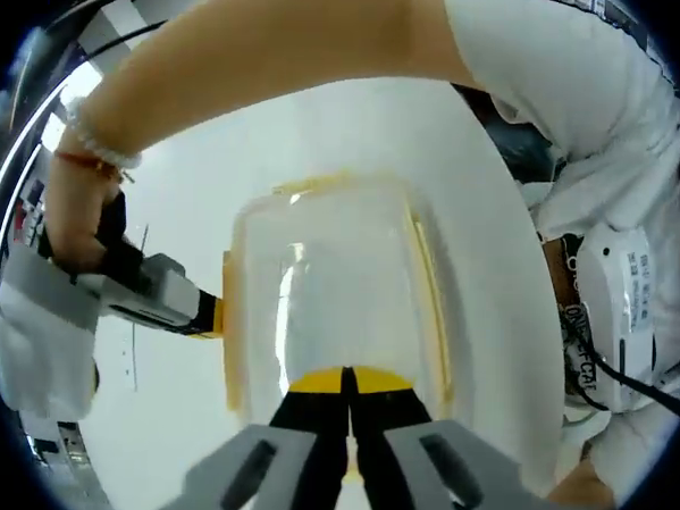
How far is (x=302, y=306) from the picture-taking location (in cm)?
21.5

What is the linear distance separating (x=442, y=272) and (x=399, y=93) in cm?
29.1

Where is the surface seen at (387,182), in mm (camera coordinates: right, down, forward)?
(53, -81, 255)

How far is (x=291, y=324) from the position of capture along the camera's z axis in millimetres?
212

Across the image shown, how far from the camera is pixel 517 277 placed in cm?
19.2

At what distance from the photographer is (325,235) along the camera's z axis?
231 mm

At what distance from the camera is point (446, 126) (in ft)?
0.89

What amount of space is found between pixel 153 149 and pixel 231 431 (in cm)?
66.3

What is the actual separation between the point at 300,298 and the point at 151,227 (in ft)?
1.10

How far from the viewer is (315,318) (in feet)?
0.69

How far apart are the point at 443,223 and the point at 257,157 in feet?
0.88

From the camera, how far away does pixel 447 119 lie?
0.28 m

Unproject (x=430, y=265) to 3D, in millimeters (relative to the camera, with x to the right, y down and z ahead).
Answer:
(86, 10, 215)

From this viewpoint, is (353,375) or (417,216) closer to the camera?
(353,375)

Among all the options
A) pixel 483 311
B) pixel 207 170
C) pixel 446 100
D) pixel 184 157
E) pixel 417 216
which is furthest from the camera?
pixel 184 157

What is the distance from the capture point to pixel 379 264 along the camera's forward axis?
0.702ft

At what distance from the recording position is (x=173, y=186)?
13.81 inches

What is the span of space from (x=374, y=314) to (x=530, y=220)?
0.21 metres

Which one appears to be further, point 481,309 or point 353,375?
point 481,309

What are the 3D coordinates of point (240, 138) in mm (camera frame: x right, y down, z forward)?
(-171, -199, 348)

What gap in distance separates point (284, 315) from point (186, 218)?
0.769ft

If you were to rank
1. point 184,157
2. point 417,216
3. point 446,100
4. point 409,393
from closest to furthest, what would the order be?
point 409,393
point 417,216
point 446,100
point 184,157

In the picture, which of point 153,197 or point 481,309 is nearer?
point 481,309
